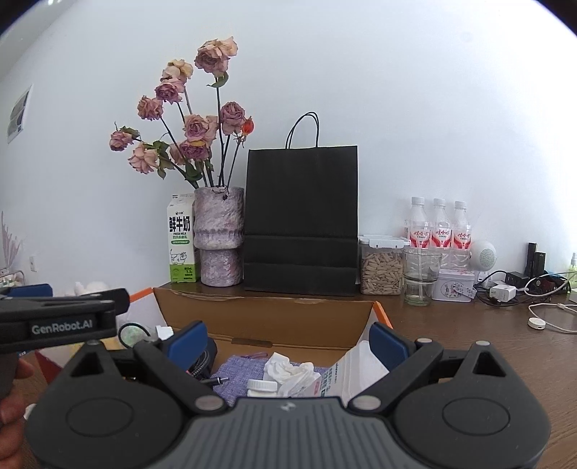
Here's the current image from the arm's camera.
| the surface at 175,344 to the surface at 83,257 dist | 112.2 centimeters |
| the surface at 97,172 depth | 79.2 centimeters |
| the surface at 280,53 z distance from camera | 61.1 centimeters |
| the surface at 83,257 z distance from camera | 87.4 centimeters |
